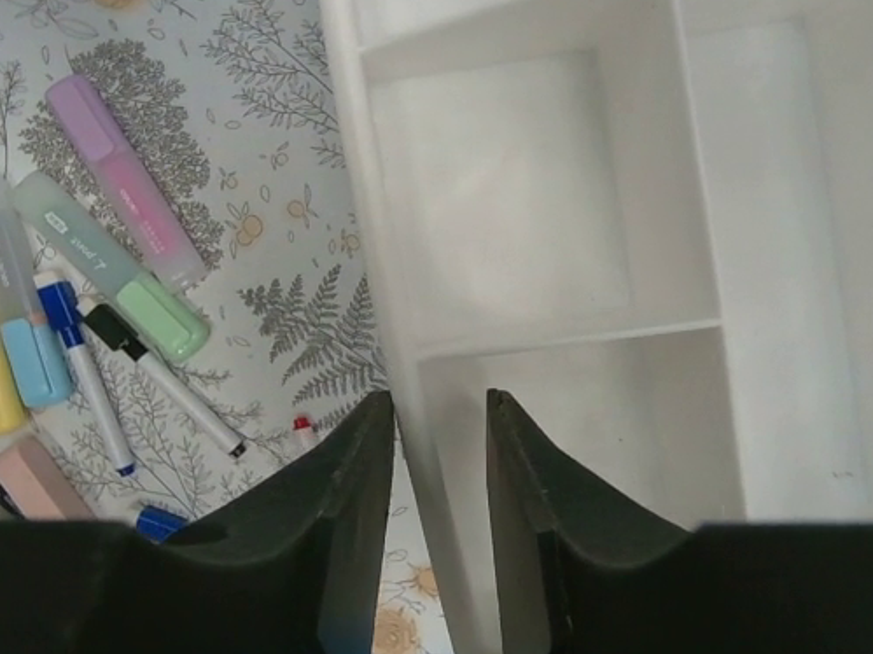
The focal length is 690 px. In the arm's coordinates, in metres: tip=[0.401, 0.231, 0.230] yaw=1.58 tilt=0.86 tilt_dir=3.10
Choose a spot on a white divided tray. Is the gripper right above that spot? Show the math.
White divided tray: at (679, 194)
Going straight down, the gripper lands at: (438, 405)
Offset right in the picture ≈ 0.048 m
Offset up in the picture ≈ 0.045 m
Picture right, in the arm's axes = (cos(yaw), sin(yaw)) = (cos(1.58), sin(1.58)) = (-0.009, 1.000)
Picture up, in the arm's axes = (-sin(yaw), cos(yaw)) = (-1.000, -0.009)
Move = offset right × picture right + offset up × picture up = 0.048 × (-0.009, 1.000) + 0.045 × (-1.000, -0.009) = (-0.045, 0.048) m
Target = tip + move = (0.401, 0.231) + (-0.045, 0.048) = (0.356, 0.279) m
Distance to move = √((-0.045)² + 0.048²) = 0.066 m
Lined up (within 0.02 m)? 0.066 ≥ 0.02, so no
